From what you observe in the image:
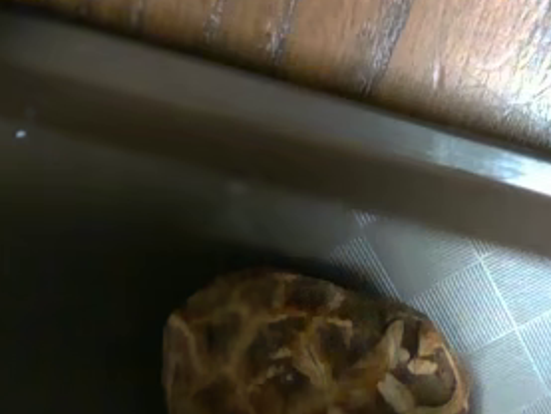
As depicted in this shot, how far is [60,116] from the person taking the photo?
0.081 meters

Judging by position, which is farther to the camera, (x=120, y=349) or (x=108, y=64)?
(x=120, y=349)

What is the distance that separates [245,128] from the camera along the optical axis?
0.072 m

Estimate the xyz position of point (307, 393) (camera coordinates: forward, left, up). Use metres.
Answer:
(0.068, -0.004, -0.020)

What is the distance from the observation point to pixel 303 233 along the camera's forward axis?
3.38 inches

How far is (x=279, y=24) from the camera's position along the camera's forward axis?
81mm

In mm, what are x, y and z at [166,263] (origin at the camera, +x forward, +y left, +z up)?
(88, 14, -8)

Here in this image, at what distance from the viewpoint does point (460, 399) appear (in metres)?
0.072

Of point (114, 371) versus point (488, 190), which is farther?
point (114, 371)

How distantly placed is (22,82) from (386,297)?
0.052 metres

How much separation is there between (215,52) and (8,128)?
0.089ft

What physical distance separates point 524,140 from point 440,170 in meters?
0.021

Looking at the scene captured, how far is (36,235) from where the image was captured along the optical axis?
8.7 cm

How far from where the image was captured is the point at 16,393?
0.307ft

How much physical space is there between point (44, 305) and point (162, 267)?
17 millimetres

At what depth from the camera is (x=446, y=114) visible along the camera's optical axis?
84 millimetres

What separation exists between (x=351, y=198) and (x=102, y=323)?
0.038 meters

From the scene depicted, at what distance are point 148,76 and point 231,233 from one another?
26 mm

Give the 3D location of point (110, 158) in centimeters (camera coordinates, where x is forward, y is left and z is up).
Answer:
(8.4, 2.0, 0.6)

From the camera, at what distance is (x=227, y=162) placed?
8.1cm
